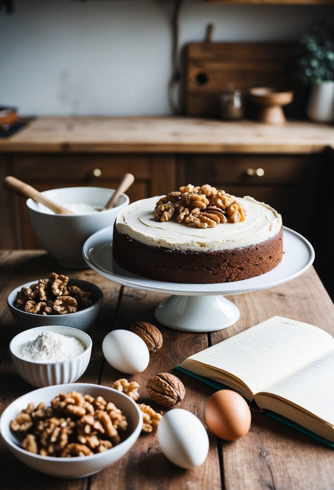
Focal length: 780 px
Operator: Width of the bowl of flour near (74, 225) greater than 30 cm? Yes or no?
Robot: No.
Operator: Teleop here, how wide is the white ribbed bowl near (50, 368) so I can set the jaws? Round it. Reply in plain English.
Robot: In reality, the white ribbed bowl near (50, 368) is 9 cm wide.
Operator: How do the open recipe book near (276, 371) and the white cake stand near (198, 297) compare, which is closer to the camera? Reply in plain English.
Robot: Of the white cake stand near (198, 297) and the open recipe book near (276, 371), the one nearer the lens is the open recipe book.
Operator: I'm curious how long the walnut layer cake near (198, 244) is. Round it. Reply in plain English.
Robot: The real-world length of the walnut layer cake near (198, 244) comes to approximately 22 cm.
